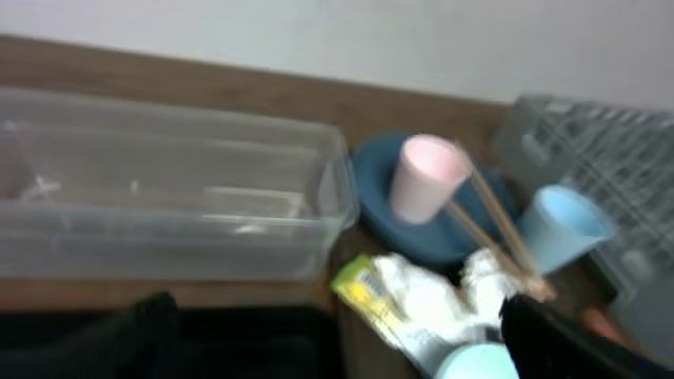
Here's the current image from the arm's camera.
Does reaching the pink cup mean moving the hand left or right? right
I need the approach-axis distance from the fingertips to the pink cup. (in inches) 9.8
